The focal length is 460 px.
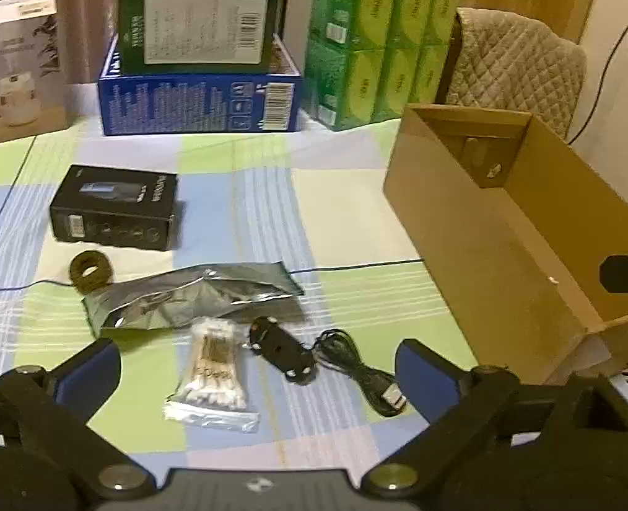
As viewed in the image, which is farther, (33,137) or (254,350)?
(33,137)

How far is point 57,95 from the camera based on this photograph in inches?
21.12

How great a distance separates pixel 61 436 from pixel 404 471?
56mm

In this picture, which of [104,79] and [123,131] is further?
[123,131]

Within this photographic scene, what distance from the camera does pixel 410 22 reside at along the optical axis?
0.63 meters

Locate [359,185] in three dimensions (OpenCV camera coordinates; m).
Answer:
(0.060, -0.091, 0.597)

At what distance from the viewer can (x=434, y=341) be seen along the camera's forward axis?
0.44 metres

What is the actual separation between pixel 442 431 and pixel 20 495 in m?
0.07

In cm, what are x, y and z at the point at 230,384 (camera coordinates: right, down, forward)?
(-6.3, 10.1, 34.9)

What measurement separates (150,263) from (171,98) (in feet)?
0.84

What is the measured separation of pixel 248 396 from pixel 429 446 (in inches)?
12.11

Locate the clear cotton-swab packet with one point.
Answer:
[213, 376]

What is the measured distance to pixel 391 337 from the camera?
0.43 metres

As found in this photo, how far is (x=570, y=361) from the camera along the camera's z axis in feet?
1.04

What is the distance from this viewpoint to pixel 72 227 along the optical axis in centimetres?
42.3

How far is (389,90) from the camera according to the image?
2.299ft

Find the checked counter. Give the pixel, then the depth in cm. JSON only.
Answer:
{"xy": [334, 206], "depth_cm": 55.7}

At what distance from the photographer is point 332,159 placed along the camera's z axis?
63.1cm

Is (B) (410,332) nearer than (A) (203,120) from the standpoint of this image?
Yes
